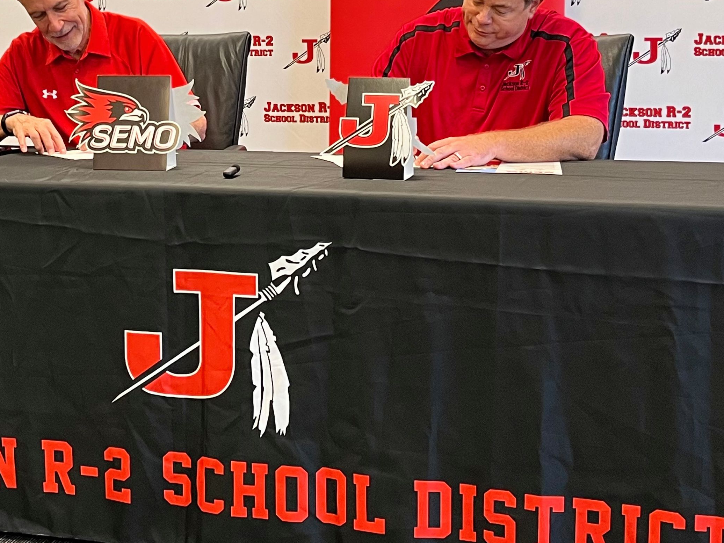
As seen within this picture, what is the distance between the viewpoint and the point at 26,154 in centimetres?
224

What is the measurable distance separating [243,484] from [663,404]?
669mm

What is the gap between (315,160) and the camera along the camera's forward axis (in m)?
2.15

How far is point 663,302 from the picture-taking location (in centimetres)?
167

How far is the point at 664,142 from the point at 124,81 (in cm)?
237

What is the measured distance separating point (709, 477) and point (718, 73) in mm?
2361

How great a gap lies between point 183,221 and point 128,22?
3.57 ft

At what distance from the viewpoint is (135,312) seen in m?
1.85

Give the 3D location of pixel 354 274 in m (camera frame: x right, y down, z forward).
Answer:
(-0.01, 0.00, 1.76)

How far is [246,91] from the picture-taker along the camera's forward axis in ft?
13.0

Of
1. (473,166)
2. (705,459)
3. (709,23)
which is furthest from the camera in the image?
(709,23)

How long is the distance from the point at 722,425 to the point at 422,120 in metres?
1.11

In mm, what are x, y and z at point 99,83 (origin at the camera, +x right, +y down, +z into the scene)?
(-479, -342, 2001)

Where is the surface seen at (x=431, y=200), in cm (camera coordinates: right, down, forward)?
(10, -11, 171)

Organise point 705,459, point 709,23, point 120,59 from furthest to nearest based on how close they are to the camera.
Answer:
point 709,23 > point 120,59 > point 705,459

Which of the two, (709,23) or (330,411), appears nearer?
(330,411)

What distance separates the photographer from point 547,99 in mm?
2471

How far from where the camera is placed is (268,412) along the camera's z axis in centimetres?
182

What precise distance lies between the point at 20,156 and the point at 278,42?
1912 mm

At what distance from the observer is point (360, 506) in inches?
71.7

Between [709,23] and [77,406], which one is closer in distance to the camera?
[77,406]

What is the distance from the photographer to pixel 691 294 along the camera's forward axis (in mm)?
1661
